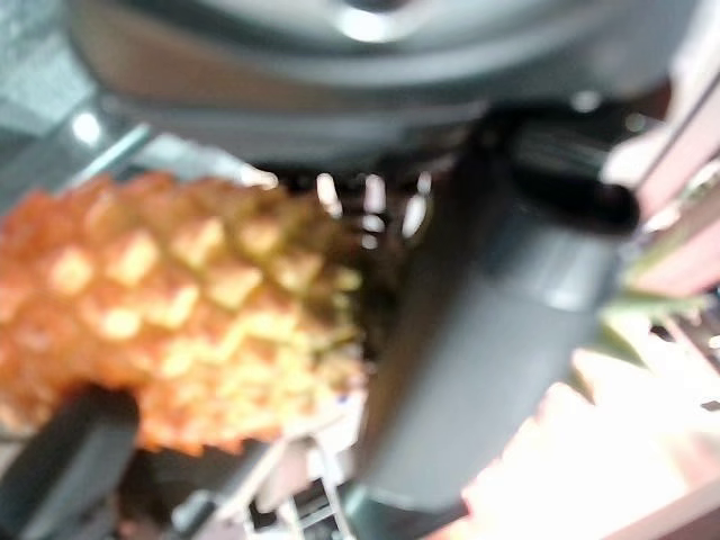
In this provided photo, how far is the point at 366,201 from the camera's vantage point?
0.390ft

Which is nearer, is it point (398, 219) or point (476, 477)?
point (476, 477)

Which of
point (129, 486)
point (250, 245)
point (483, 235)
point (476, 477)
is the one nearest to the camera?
point (483, 235)

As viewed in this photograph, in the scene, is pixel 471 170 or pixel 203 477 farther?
pixel 203 477

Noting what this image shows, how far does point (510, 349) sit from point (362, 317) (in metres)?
0.067

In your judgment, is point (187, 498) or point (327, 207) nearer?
point (327, 207)

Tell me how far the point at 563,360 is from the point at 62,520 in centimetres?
14.8

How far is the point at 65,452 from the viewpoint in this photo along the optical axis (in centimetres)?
9.9

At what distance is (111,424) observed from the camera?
10.5 cm

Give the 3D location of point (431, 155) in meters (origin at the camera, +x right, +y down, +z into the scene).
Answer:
(0.011, -0.026, 0.070)

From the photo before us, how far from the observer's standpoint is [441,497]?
0.094 m

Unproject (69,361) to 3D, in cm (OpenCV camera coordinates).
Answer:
(-9.9, 2.5, 10.8)

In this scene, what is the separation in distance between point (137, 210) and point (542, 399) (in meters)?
0.131

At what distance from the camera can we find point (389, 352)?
0.276 ft

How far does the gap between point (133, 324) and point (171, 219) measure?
3.6 centimetres

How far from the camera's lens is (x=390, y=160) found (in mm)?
74

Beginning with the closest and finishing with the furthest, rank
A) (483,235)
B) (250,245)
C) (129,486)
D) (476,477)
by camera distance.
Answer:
1. (483,235)
2. (476,477)
3. (250,245)
4. (129,486)

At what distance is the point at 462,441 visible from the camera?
0.080 metres

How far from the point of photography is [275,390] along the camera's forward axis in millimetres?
118

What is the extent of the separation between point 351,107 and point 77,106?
1.196 ft

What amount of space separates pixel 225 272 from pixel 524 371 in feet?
0.300

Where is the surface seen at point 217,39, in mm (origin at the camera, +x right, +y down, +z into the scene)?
(-20, -31, 43)

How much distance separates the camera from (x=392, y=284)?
4.80 inches
